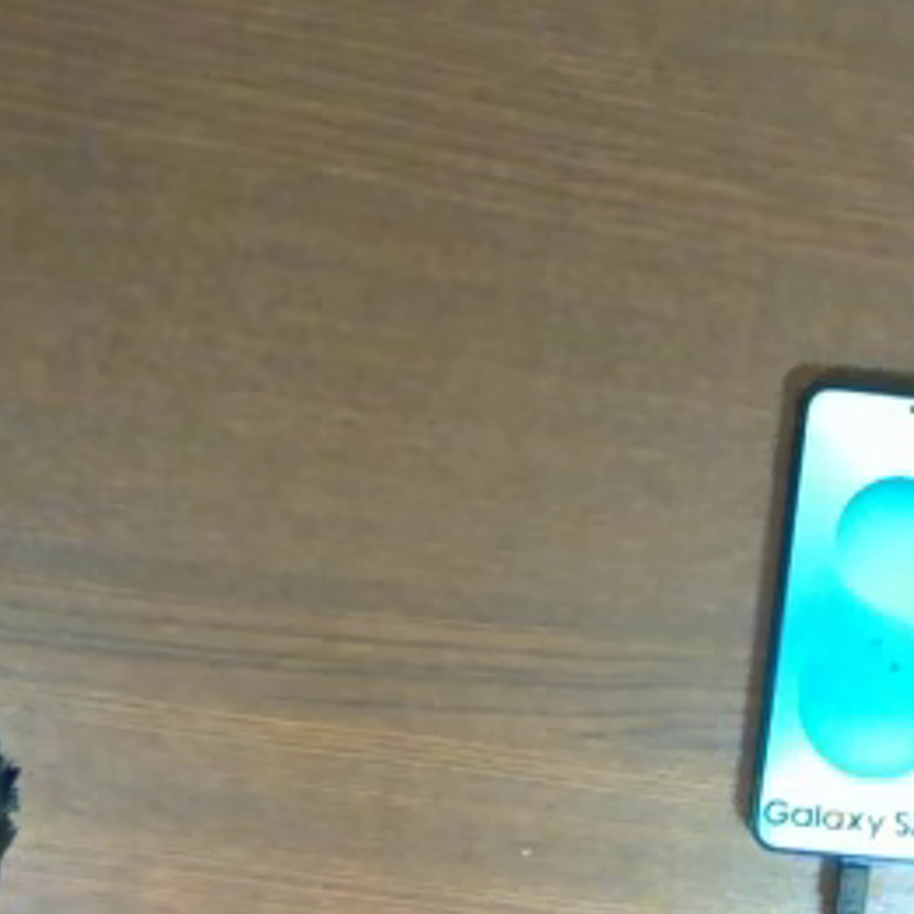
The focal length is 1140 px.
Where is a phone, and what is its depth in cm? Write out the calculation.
Position in the image: (901, 467)
Edges: (857, 855), (910, 392)
Apparent span = √((910 - 857)² + (855 - 392)²) = 466 px
True span ≈ 15.7 cm
Depth = focal length × true span / apparent span = 1140 × 15.7 / 466 = 38.4 cm
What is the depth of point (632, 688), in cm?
38.4
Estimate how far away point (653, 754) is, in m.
0.385
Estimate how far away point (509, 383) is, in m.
0.380
